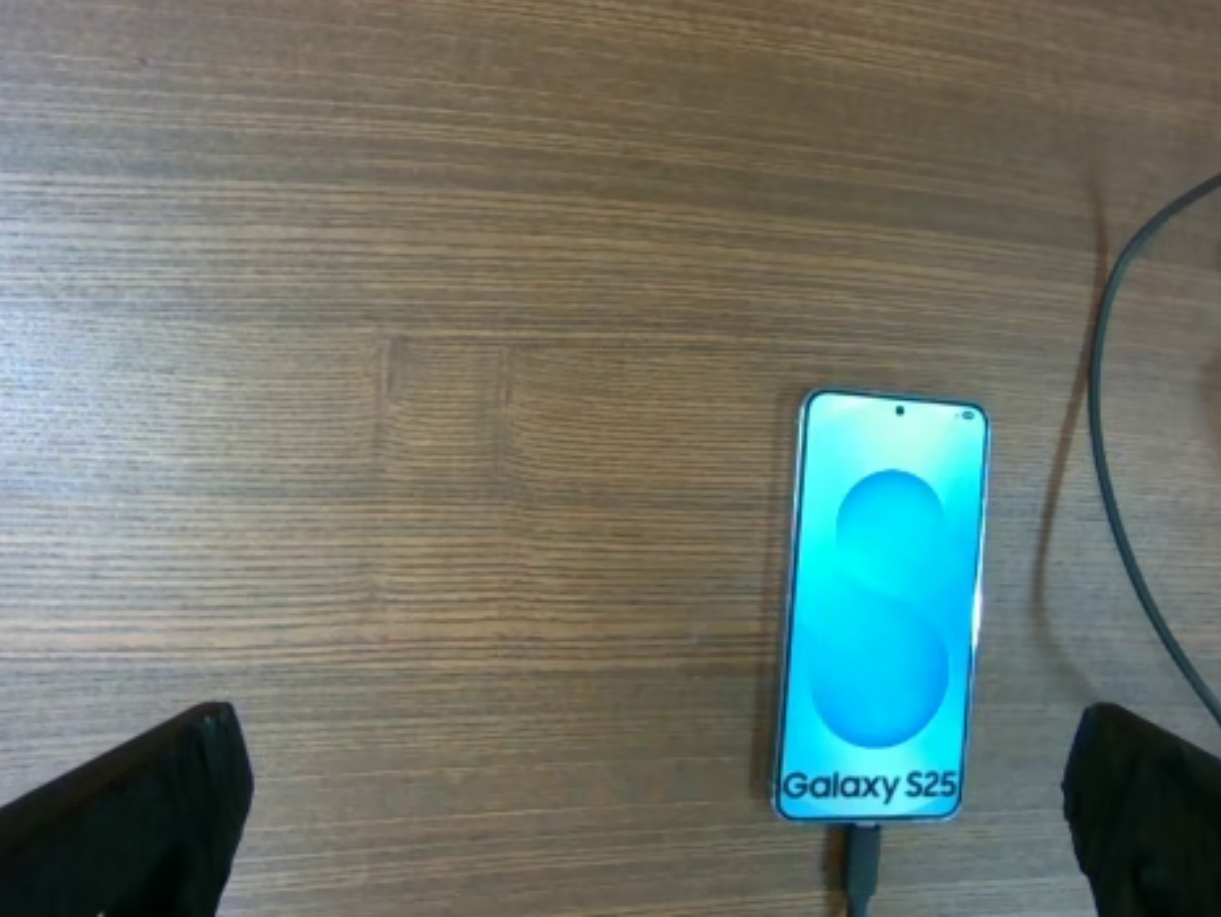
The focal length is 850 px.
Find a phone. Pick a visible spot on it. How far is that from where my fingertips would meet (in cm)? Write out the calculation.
Where the fingertips would meet: at (658, 748), depth ≈ 9.5 cm
Phone: at (894, 449), depth ≈ 29.1 cm
Ahead = object depth − fingertip depth = 29.1 − 9.5 = 19.6 cm
Right of the fingertips ≈ 7.9 cm
Down from the fingertips ≈ -3.3 cm
Straight-line distance = √(ahead² + right² + down²) = √(19.6² + 7.9² + (-3.3)²) = 21.4 cm
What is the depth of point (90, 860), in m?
0.070
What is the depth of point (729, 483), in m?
0.287
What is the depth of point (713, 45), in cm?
28.8
